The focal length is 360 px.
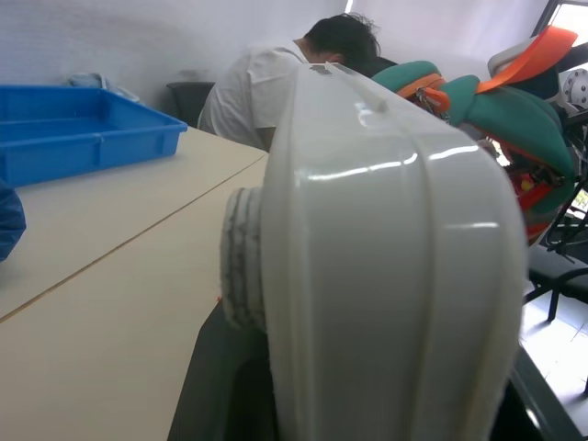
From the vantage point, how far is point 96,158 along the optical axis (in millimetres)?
502

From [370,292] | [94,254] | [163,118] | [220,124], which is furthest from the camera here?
[220,124]

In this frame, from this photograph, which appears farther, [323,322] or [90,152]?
[90,152]

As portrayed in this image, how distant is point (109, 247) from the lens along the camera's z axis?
1.266 ft

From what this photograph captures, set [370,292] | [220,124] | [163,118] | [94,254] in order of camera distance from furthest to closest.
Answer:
[220,124] > [163,118] > [94,254] > [370,292]

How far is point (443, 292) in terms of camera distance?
5.2cm

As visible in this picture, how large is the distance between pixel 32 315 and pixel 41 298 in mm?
20

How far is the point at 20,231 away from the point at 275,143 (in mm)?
330

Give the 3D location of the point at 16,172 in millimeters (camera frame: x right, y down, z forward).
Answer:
(-324, -59, 420)

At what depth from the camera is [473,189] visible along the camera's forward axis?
5.5 centimetres

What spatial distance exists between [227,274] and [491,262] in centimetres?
4.1

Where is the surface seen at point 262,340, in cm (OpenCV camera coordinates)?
(-0.6, 2.1, 6.4)

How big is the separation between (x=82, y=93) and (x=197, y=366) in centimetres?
80.4

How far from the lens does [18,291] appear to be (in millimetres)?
302

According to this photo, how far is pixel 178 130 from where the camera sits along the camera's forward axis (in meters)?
0.617

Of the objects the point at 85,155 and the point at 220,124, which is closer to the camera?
the point at 85,155

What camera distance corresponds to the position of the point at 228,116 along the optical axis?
1042 millimetres

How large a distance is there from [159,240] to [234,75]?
75.3cm

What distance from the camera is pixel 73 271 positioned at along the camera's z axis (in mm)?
340

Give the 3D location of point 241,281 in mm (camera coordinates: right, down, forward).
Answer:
(-9, 10, 61)

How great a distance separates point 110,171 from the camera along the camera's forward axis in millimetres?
533

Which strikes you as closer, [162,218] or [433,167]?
[433,167]
